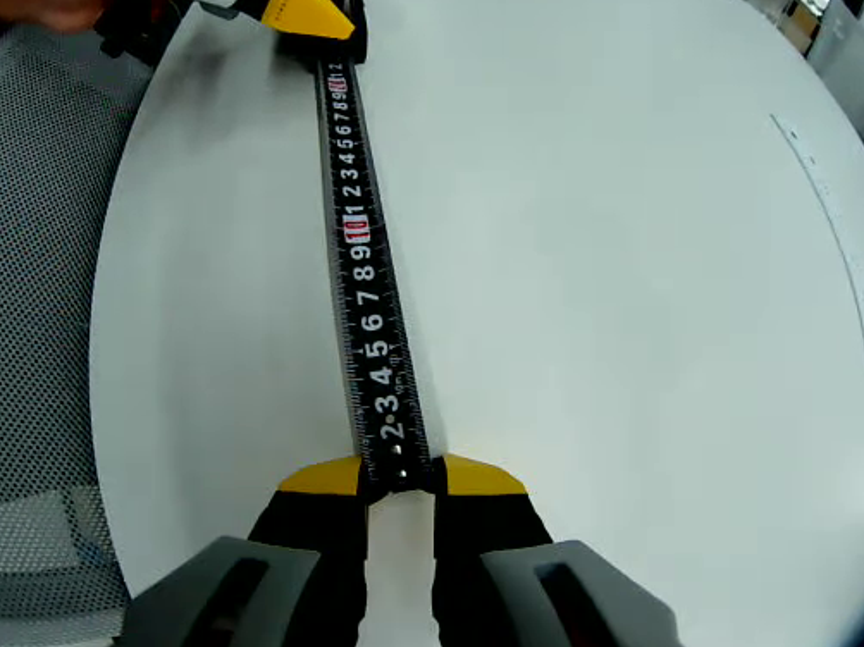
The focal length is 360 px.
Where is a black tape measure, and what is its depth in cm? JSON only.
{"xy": [382, 389], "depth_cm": 11.3}
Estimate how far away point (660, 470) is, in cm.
11.5
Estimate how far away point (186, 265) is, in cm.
16.0
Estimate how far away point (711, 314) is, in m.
0.137
